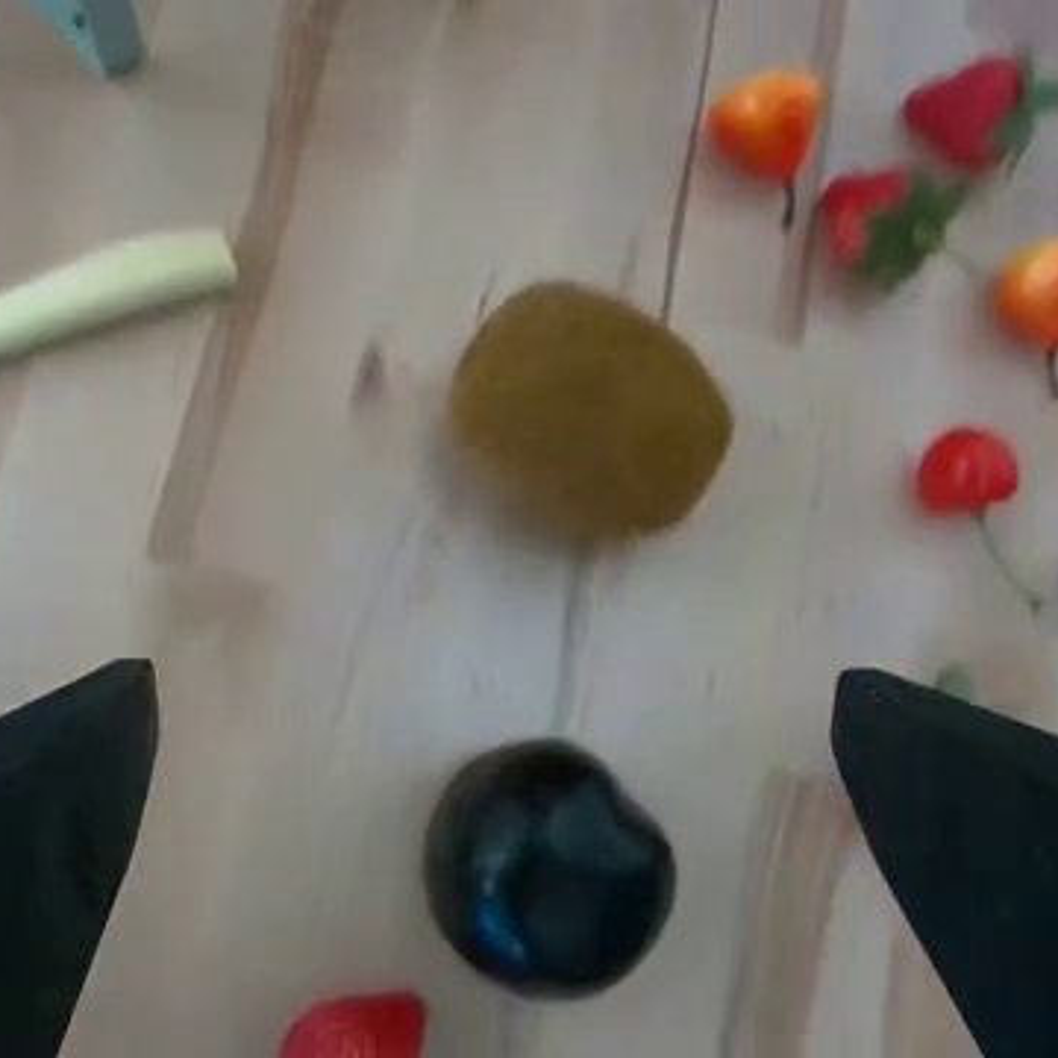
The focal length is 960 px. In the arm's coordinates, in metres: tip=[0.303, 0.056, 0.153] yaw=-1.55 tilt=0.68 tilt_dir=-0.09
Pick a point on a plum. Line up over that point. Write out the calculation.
Plum: at (551, 862)
Where the gripper would land: (406, 789)
Offset right in the image ≈ 0.027 m
Offset up in the image ≈ -0.018 m
Image right, in the arm's axes = (cos(yaw), sin(yaw)) = (cos(-1.55), sin(-1.55)) = (0.021, -1.000)
Image up, in the arm's axes = (-sin(yaw), cos(yaw)) = (1.000, 0.021)
Move = offset right × image right + offset up × image up = 0.027 × (0.021, -1.000) + (-0.018) × (1.000, 0.021) = (-0.017, -0.027) m
Target = tip + move = (0.303, 0.056) + (-0.017, -0.027) = (0.286, 0.029) m
Length of the move = √((-0.017)² + (-0.027)²) = 0.032 m
Lined up before the move (within 0.02 m)? 0.032 ≥ 0.02, so no
